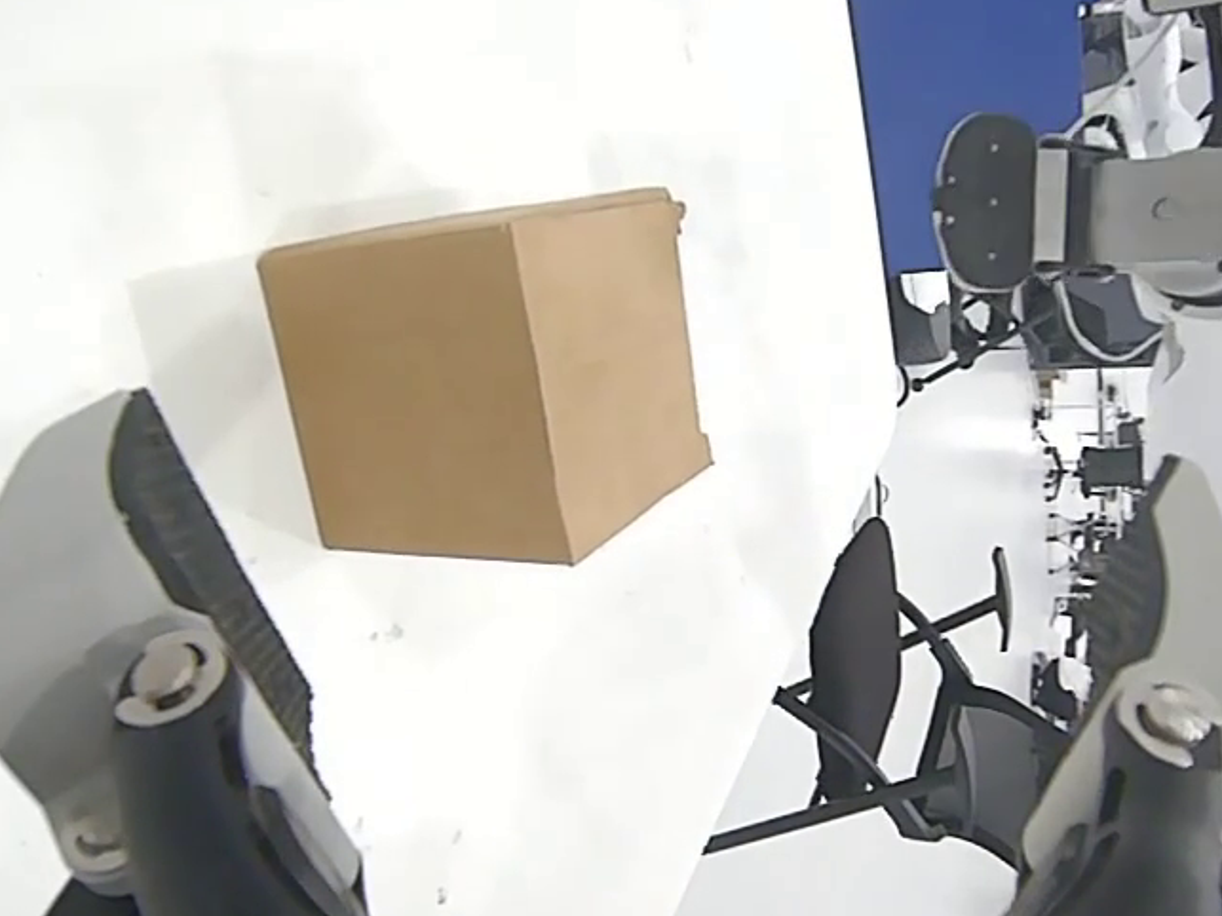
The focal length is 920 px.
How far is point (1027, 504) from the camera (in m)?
5.261
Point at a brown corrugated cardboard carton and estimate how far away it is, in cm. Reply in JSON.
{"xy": [493, 373], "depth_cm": 21.3}
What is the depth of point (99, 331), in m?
0.194
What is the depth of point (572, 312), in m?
0.219
